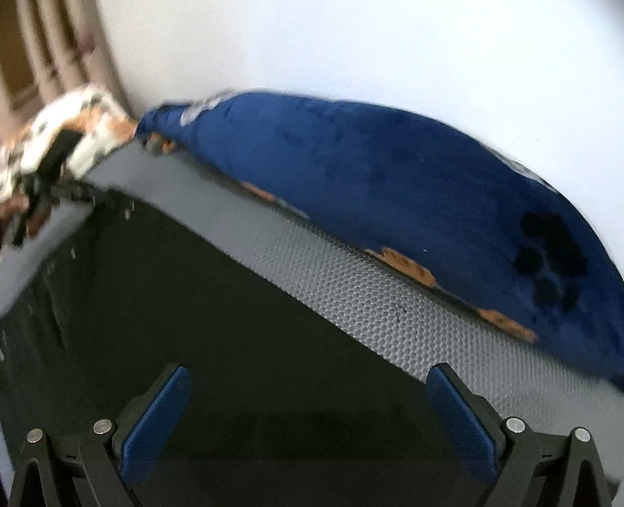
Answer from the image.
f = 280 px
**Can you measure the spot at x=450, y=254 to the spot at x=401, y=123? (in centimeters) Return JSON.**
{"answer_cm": 11.4}

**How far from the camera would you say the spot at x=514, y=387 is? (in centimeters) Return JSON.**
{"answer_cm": 16.6}

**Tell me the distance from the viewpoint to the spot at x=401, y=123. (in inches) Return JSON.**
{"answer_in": 8.3}

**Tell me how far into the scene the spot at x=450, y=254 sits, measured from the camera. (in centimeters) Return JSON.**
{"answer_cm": 20.5}

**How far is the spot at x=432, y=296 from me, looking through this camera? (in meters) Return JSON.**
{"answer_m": 0.230}

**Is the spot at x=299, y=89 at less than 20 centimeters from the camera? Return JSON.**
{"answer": false}

